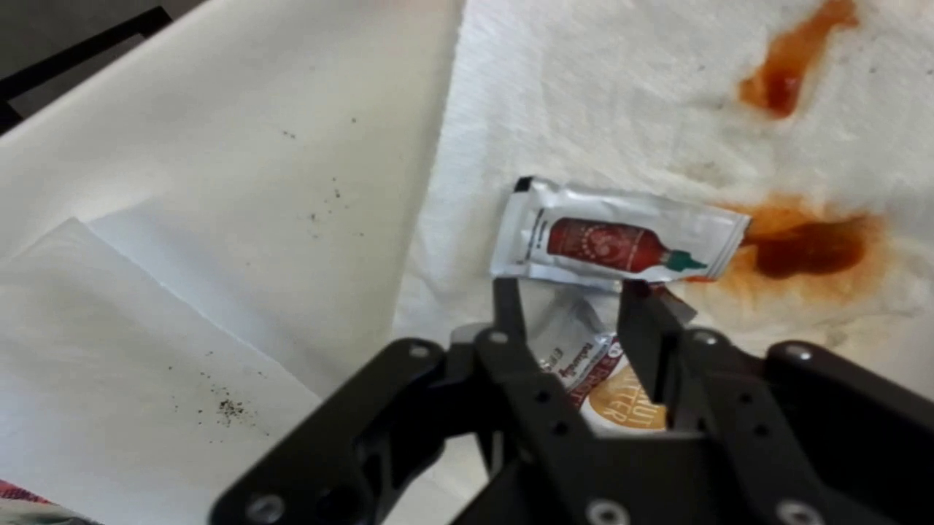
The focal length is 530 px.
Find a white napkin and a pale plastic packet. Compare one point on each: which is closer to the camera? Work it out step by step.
White napkin: at (147, 405), depth ≈ 24.1 cm
Pale plastic packet: at (592, 238), depth ≈ 17.2 cm
Comparison: 17.2 < 24.1
Closer to the camera: pale plastic packet
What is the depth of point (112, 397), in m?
0.24
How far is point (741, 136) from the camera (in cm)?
15.1
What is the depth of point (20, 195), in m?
0.18
